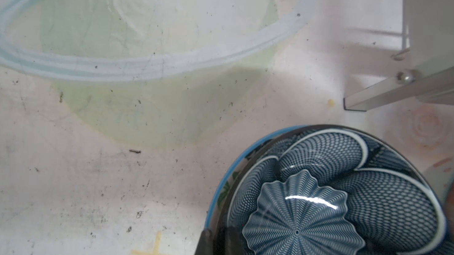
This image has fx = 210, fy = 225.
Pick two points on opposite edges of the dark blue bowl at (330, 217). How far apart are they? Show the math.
True size ≈ 12.2 cm
Edge pixels: (207, 218), (445, 220)
Size in pixels = √((445 - 207)² + (220 - 218)²) = 238 px
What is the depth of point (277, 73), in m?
0.18
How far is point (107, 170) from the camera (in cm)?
15.5
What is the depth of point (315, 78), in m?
0.18
